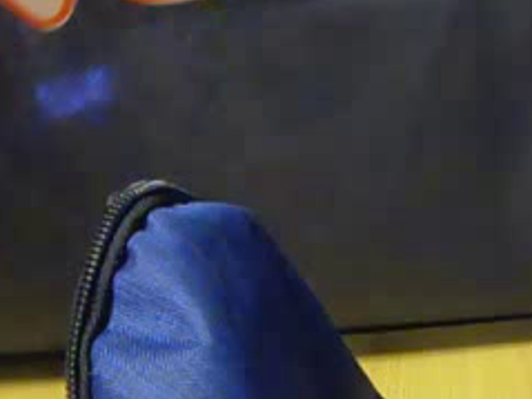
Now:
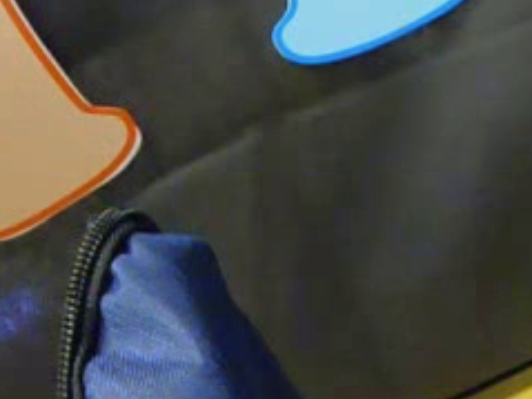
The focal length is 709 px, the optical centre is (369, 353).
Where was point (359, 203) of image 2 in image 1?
out of view
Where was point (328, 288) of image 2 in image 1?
[480, 165]
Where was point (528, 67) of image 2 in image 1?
out of view
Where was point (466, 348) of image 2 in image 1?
out of view
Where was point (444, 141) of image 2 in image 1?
out of view
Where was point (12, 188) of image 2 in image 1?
out of view
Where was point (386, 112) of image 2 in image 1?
out of view
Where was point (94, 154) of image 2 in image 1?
out of view
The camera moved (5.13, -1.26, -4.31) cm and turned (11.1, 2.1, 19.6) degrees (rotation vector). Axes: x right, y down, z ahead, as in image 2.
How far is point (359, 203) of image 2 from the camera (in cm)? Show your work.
Match in image 1: out of view, so can't triangulate
Depth by eye ~ 50.2 cm
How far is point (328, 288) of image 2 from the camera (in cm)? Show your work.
Match in image 1: (480, 165)
Lens distortion: too large to triangulate
Depth by eye ~ 52.7 cm
